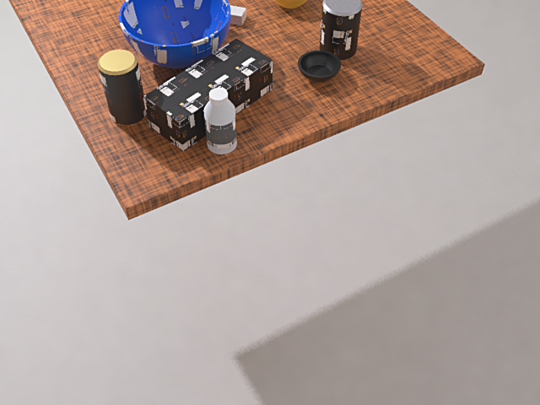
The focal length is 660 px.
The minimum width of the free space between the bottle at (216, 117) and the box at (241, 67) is 0.8 cm.
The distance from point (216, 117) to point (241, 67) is 14.6 cm.
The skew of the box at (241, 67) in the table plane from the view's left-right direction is 47°.
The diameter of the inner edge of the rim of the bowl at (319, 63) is 7.2 cm.
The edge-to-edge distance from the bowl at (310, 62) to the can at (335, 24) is 1.2 cm.
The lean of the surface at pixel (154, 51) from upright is 7°.
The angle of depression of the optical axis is 50°.
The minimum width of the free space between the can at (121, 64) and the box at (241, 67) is 1.7 cm.
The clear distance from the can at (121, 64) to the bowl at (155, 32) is 5.1 cm.
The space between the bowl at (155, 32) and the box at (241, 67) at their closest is 1.0 cm.
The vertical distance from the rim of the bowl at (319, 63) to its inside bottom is 2.2 cm.
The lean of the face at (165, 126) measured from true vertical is 0°.
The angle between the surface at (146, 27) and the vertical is 39°.
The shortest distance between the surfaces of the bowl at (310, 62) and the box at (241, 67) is 5.7 cm.
